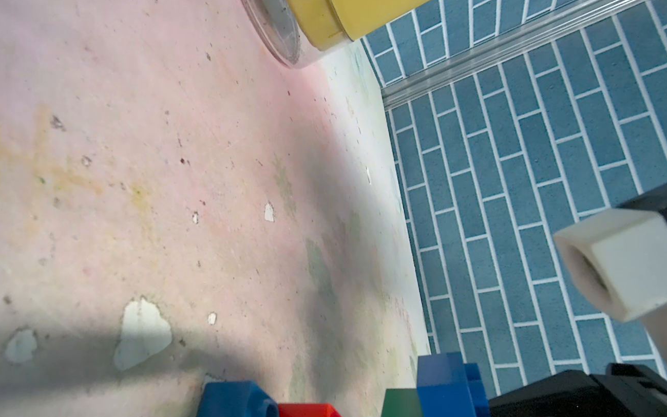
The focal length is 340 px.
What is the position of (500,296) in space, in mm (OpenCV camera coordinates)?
(288, 151, 668)

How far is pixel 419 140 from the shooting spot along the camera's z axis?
77.6cm

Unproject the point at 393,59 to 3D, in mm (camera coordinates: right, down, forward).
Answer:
(107, -266, 751)

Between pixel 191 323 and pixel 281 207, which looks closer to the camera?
pixel 191 323

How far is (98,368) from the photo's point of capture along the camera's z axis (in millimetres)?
71

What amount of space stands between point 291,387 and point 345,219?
0.543 feet

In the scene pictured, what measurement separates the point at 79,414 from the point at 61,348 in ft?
0.048

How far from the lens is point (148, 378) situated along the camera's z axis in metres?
0.083

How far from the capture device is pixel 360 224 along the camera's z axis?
34.3 cm

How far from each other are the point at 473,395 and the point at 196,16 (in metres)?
0.194

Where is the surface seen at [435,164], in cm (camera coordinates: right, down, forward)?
(19.3, -7.6, 75.6)

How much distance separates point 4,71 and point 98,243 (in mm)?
41

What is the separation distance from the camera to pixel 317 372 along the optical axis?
0.183 m

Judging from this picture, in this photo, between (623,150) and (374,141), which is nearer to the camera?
(374,141)

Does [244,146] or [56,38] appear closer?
[56,38]

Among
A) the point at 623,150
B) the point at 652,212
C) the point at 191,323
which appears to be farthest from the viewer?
the point at 623,150

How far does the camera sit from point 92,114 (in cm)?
8.8

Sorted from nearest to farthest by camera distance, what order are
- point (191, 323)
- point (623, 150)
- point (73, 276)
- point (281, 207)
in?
point (73, 276), point (191, 323), point (281, 207), point (623, 150)

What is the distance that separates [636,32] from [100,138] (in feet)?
2.774

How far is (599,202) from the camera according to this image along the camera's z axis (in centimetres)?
65.9

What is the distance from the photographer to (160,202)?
0.104 meters

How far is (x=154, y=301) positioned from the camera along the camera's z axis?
0.302ft

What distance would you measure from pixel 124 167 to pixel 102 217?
0.69 inches
